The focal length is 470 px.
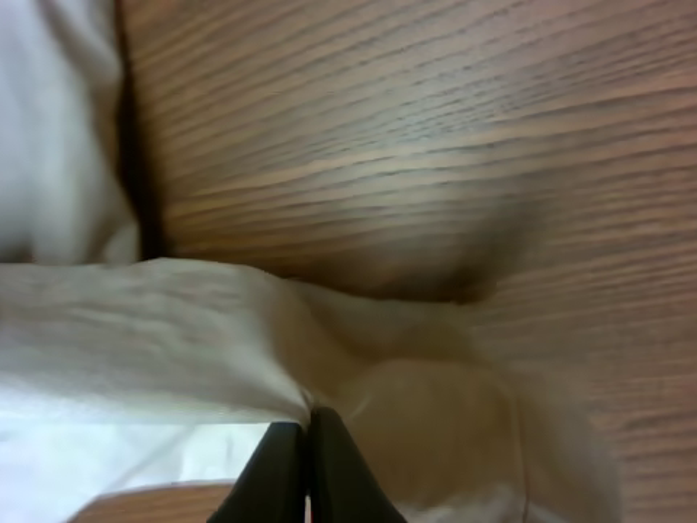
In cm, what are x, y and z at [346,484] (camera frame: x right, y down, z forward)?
(0.0, 2.9, 6.2)

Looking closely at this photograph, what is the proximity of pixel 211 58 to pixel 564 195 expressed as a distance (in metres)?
0.21

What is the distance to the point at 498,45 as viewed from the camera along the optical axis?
238 millimetres

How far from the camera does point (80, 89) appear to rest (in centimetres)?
25.7

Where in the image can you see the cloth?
(37,349)

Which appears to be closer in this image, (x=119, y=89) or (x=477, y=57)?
(x=477, y=57)

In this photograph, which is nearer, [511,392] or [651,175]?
[651,175]

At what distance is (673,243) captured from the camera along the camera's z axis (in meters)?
0.24

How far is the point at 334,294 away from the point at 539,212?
116 millimetres

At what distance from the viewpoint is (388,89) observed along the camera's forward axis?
0.25 m

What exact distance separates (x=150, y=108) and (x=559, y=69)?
0.746ft

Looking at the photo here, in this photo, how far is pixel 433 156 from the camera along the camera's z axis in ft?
0.83

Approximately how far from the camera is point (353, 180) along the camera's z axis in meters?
0.26

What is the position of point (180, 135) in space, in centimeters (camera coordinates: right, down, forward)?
(-10.2, -7.6, 27.8)

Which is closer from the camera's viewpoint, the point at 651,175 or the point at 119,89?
the point at 651,175

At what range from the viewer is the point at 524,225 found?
25.1 cm

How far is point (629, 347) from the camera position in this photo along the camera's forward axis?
25.3 cm

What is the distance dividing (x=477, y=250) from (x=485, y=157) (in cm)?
4.9
